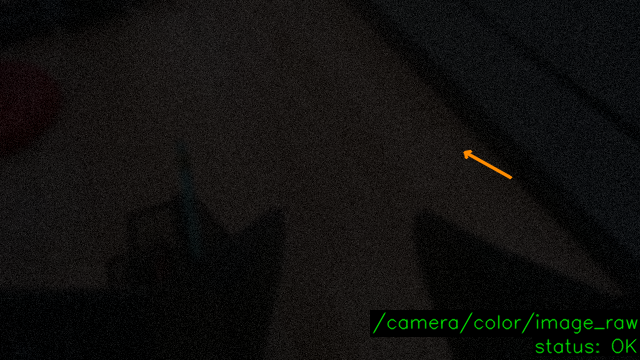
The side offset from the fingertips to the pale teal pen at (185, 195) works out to 0.11 m to the left.
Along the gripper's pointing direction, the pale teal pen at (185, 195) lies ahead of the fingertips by 0.13 m.
